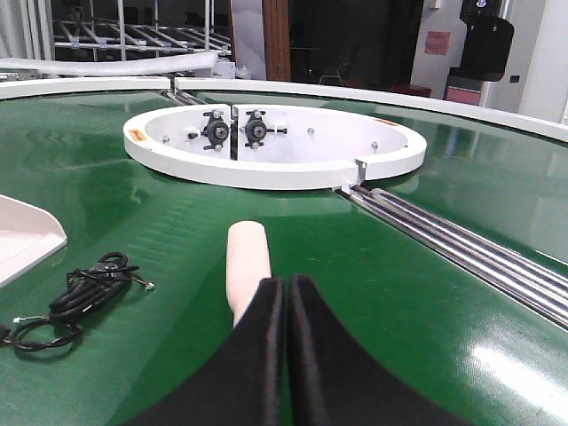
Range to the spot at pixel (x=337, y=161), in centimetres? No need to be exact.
75
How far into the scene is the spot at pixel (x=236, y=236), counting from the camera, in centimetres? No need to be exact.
43
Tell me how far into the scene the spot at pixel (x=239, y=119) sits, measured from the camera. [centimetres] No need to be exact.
119
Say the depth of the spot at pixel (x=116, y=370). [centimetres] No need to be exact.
34
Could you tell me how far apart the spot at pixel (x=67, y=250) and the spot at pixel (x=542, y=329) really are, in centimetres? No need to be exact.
49
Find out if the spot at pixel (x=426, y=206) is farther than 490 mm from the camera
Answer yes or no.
yes
